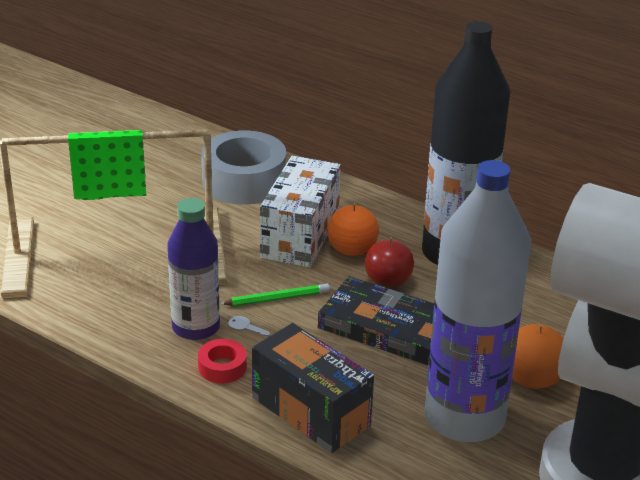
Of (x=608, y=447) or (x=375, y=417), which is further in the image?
(x=375, y=417)

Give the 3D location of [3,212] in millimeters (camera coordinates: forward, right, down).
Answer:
(1676, -417, -36)

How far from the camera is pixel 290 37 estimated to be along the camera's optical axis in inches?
149.01

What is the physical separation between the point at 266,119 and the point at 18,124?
5.076ft

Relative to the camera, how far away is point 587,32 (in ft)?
12.665

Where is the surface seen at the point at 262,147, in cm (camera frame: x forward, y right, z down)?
(175.5, -7.9, -12.7)

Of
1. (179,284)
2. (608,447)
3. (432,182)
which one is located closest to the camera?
(608,447)

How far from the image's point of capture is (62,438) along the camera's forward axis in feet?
7.782

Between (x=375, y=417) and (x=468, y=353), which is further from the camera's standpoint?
(x=375, y=417)

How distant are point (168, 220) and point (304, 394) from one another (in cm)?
44.2

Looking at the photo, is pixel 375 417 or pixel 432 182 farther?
pixel 432 182

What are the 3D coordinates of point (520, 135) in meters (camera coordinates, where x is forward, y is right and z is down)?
(3.338, 0.526, -0.274)

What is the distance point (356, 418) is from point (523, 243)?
0.263 metres

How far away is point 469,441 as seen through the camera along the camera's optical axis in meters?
1.341

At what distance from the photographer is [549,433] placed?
135.5 cm

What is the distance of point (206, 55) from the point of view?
367.6 centimetres

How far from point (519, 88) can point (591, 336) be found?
2.468m

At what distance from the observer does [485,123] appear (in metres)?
1.477

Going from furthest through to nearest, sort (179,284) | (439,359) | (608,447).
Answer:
(179,284)
(439,359)
(608,447)

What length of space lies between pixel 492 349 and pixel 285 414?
238 mm

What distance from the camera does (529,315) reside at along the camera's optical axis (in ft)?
4.991

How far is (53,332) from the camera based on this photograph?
147.4cm

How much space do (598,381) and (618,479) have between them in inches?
5.08
